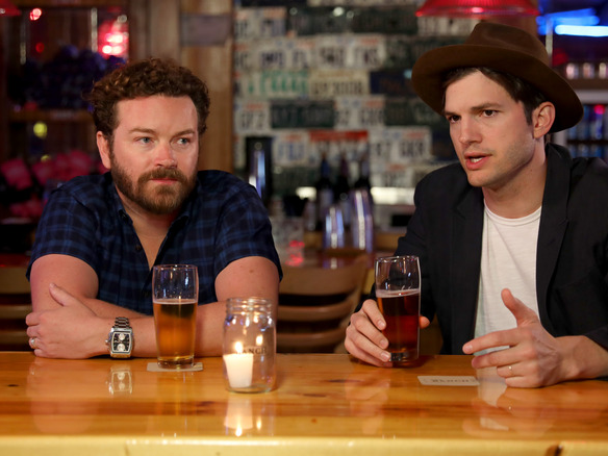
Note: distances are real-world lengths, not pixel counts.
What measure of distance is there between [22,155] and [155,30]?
1093mm

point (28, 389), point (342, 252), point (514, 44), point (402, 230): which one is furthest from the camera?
point (402, 230)

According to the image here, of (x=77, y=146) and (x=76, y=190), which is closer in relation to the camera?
(x=76, y=190)

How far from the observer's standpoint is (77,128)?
205 inches

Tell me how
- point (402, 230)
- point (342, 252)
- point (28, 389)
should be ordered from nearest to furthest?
point (28, 389), point (342, 252), point (402, 230)

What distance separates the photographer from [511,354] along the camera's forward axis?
4.68 ft

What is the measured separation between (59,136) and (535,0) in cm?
287

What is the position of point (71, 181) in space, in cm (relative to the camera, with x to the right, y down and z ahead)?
(-58, -12, 220)

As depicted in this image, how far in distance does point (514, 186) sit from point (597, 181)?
0.19 metres

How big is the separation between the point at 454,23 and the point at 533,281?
3.75 metres

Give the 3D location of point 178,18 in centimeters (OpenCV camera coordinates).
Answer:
(-74, -123, 516)

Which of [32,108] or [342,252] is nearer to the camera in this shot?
[342,252]

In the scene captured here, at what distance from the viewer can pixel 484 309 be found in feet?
6.85

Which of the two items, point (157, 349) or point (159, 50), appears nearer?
point (157, 349)

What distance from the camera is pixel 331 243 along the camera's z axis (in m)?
4.10

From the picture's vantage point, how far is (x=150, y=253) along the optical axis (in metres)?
2.16

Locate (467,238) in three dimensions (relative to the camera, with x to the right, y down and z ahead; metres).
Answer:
(0.39, 0.03, 2.08)

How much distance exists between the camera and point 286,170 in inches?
225

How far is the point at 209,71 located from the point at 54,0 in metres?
0.97

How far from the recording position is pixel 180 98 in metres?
2.06

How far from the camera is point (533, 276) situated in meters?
2.06

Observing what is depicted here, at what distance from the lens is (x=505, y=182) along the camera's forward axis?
2046mm

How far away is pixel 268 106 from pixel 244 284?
12.4 ft
